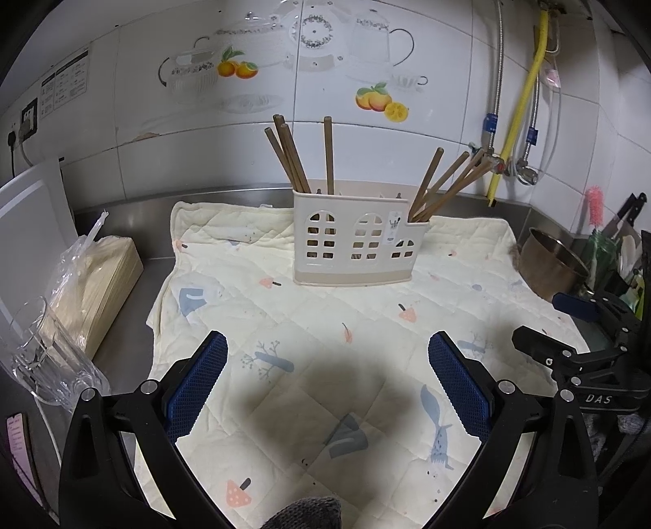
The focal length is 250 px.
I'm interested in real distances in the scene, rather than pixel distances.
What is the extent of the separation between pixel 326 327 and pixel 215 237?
23.8cm

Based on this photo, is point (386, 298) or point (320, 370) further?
point (386, 298)

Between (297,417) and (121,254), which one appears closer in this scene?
(297,417)

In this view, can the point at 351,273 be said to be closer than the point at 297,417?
No

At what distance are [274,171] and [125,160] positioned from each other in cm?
29.1

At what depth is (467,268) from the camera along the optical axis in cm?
44.0

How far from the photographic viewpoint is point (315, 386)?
239 mm

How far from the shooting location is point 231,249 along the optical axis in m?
0.397

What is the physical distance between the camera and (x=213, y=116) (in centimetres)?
32.2

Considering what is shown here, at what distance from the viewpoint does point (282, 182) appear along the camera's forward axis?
0.413 m

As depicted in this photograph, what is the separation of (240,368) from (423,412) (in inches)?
7.96

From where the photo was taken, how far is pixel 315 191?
0.347m

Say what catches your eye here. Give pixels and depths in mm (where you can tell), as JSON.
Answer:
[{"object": "pale quilted mat", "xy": [366, 324], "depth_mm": 317}, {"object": "clear glass pitcher", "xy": [38, 358]}, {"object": "pink bottle brush", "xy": [595, 206]}, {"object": "cream plastic utensil caddy", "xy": [358, 240], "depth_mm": 335}]

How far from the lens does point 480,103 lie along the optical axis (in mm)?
368

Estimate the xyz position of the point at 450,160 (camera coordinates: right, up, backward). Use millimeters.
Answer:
(250, 210, -438)

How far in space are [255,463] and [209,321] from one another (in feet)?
0.616

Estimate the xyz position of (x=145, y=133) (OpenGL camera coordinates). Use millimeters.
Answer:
(-313, 221, -301)

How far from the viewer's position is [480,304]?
1.168 ft
